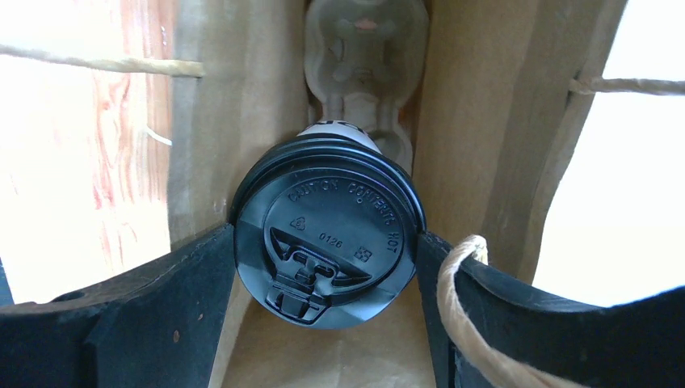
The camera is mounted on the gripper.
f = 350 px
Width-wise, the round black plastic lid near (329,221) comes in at 8 centimeters.
